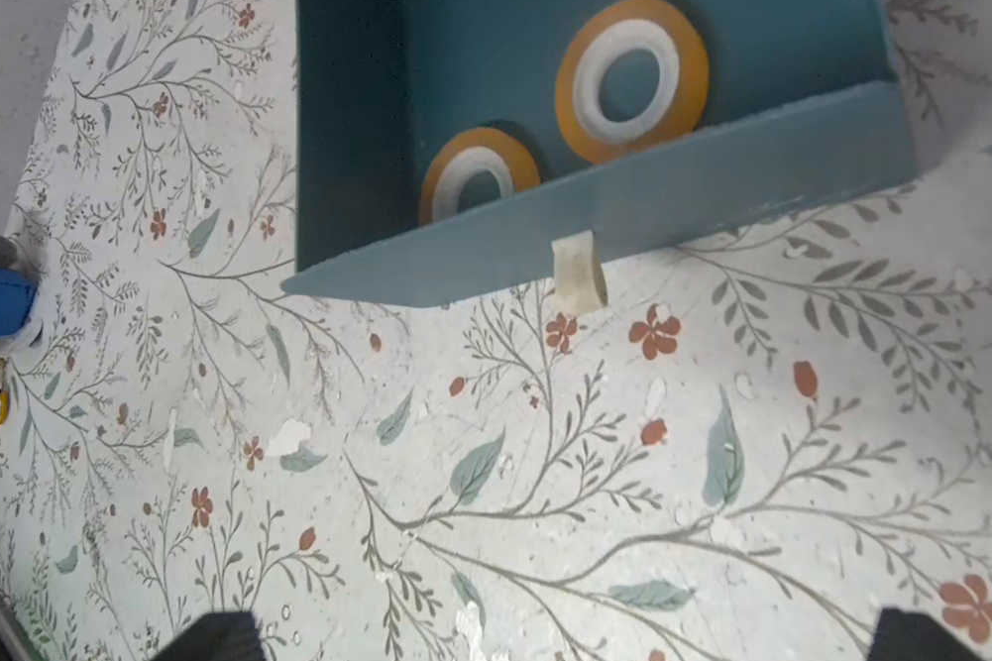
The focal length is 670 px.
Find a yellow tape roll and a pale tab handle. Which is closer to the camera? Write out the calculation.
Yellow tape roll: pixel (641, 25), depth ≈ 22.6 cm
Pale tab handle: pixel (575, 256), depth ≈ 19.3 cm
Depths: 19.3 < 22.6
Answer: pale tab handle
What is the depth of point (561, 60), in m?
0.255
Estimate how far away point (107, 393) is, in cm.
40.2
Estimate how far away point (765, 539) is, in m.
0.190
